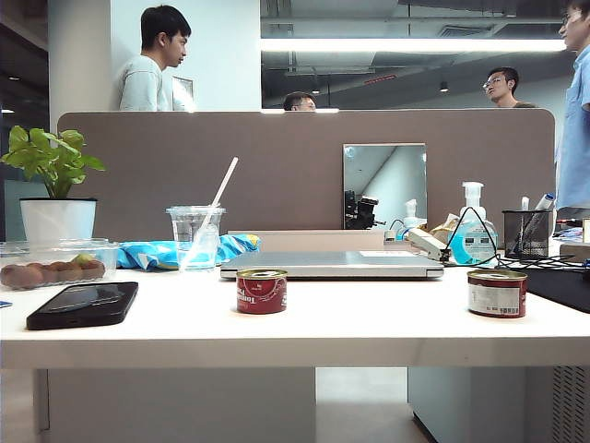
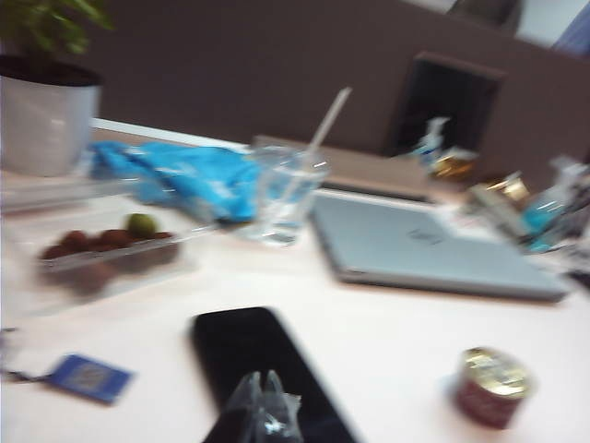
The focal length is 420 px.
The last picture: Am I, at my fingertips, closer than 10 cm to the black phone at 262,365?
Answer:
no
